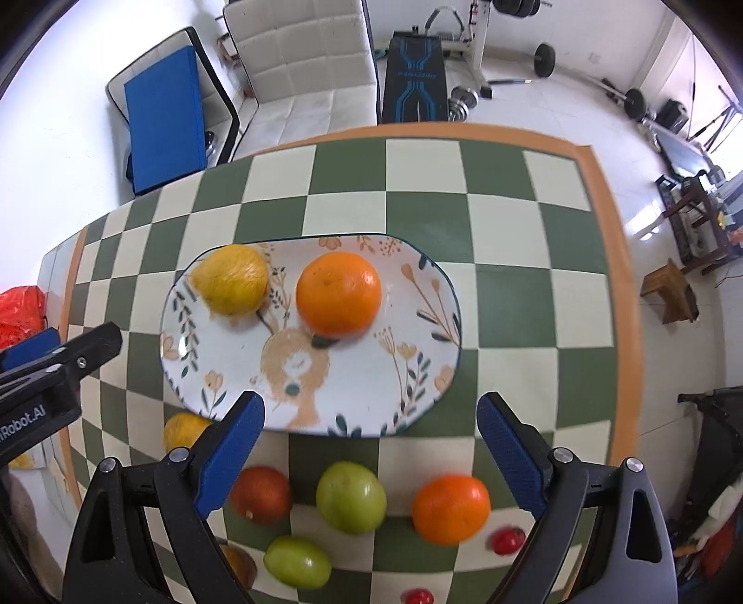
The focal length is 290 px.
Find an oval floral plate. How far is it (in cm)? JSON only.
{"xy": [370, 384], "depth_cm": 22.4}
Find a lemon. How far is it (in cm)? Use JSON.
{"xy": [231, 279], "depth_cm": 19.3}
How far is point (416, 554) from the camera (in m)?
0.197
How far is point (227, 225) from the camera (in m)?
0.278
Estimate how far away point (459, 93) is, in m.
1.054
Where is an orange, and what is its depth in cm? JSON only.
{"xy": [339, 288], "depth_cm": 19.0}
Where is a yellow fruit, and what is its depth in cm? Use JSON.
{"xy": [181, 430], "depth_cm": 19.2}
